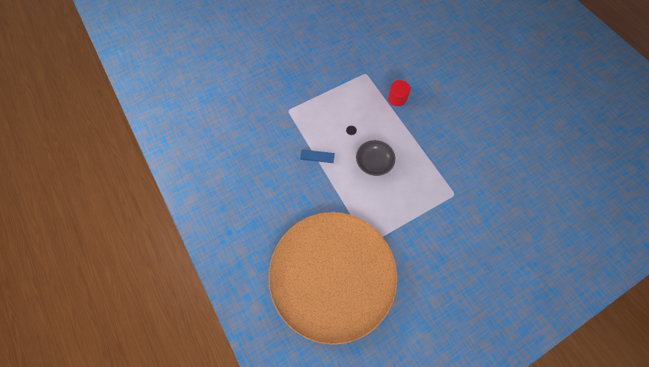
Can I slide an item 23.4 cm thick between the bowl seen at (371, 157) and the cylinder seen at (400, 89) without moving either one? No
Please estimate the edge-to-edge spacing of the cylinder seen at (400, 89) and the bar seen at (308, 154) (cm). 18.5 cm
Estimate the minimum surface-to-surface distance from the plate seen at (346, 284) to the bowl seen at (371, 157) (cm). 9.5 cm
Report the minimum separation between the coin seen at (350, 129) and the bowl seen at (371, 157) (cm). 4.1 cm
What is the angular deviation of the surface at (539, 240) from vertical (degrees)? 90°
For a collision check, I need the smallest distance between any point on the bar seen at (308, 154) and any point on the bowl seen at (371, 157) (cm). 4.8 cm
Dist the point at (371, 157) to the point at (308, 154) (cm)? 13.6 cm
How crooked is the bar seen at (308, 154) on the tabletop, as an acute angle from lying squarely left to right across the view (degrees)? 7°
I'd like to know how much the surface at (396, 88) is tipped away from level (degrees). 0°
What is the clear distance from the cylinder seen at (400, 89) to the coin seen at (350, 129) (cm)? 10.5 cm
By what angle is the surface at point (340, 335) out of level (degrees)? 21°
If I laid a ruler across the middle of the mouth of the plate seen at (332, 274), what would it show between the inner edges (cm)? 23.7 cm
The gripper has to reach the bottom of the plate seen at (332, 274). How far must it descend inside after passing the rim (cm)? 1.5 cm
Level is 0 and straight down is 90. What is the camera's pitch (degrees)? 69°
